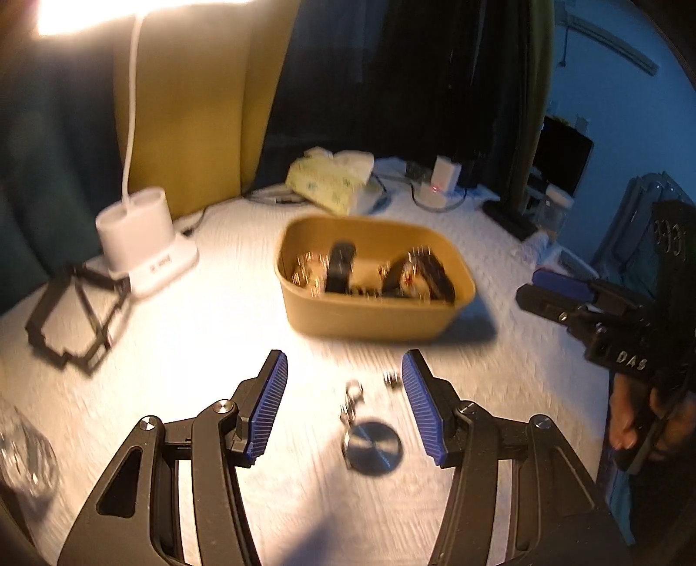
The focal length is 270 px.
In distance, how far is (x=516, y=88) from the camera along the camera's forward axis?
61.4 centimetres

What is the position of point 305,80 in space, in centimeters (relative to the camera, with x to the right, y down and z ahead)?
(-7.2, -36.6, 37.6)

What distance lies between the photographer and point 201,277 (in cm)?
24.7

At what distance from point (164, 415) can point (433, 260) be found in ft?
0.76

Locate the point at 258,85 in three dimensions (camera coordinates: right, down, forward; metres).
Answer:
(-0.114, -0.260, 0.266)

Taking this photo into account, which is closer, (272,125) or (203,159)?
(203,159)

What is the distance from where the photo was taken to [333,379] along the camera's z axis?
190 millimetres

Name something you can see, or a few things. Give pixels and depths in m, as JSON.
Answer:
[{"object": "lit white desk lamp", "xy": [144, 244], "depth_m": 0.223}, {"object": "tan bowl", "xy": [374, 320], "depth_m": 0.193}, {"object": "tiny stud", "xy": [393, 380], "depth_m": 0.192}, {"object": "round silver disc", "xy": [373, 446], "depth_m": 0.148}, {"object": "small clasp", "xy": [353, 394], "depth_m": 0.182}]

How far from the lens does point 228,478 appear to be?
4.8 cm

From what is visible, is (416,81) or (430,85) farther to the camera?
(430,85)

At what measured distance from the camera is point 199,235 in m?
0.30

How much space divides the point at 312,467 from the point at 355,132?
0.60 metres

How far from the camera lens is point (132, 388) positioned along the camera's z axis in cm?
14.5

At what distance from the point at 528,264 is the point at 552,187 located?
201mm

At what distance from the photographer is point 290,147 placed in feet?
1.48

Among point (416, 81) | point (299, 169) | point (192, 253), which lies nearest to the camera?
point (192, 253)

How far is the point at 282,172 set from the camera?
1.479ft

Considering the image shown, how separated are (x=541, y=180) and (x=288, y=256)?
152.6cm
